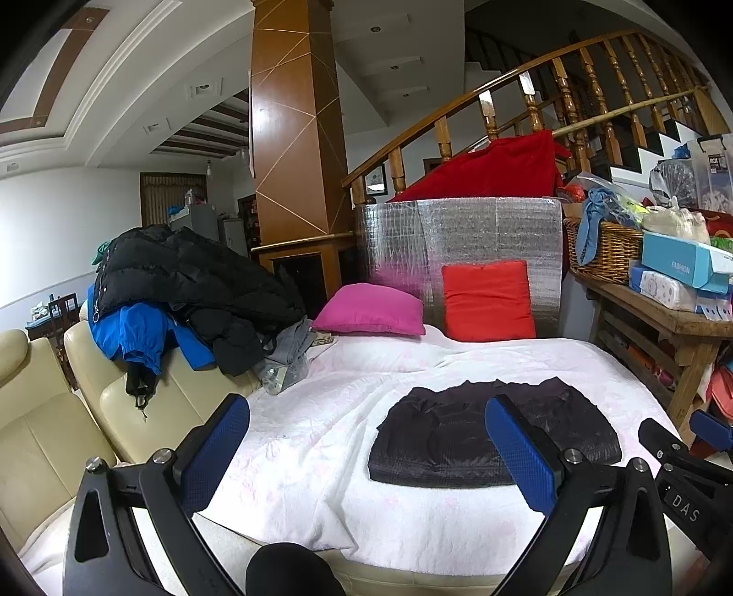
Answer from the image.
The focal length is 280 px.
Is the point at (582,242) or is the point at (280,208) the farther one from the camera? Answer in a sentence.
I think the point at (280,208).
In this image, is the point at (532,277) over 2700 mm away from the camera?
No
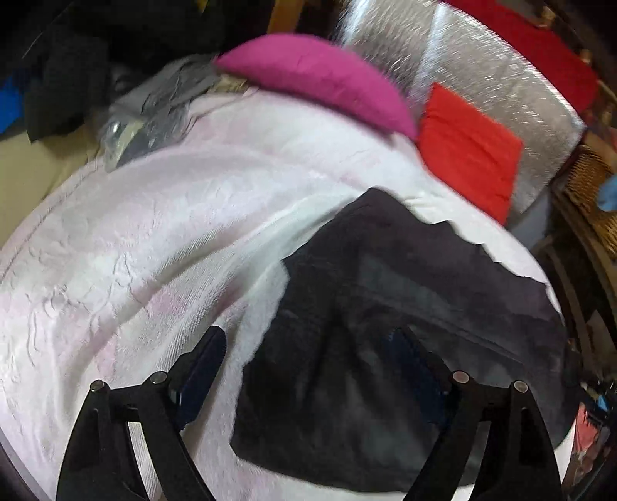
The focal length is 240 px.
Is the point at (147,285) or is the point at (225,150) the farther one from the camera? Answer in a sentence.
I think the point at (225,150).
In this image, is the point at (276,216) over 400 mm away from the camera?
No
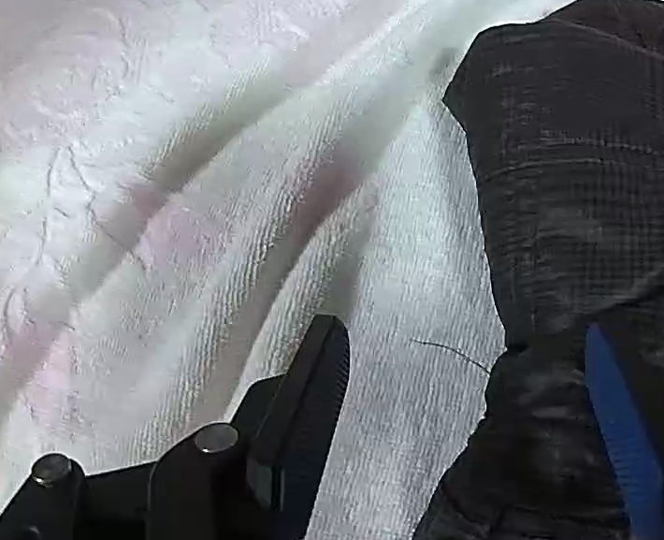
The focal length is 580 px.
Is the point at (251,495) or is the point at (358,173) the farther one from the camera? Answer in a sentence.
I think the point at (358,173).
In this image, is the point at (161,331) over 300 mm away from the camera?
No
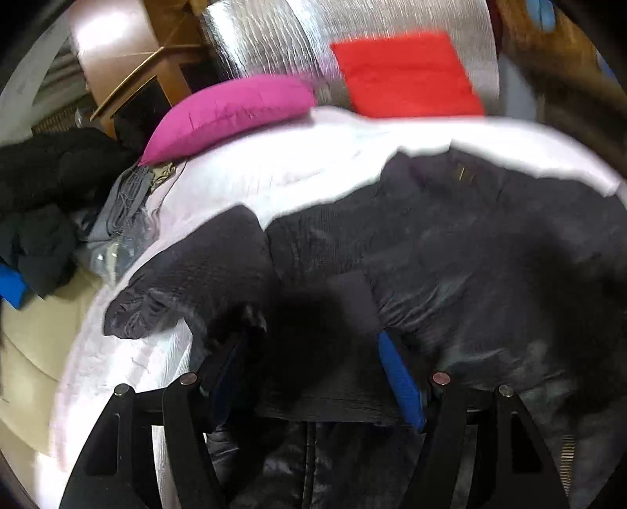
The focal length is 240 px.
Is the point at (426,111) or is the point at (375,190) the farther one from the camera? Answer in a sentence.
I think the point at (426,111).
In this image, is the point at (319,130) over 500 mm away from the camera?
No
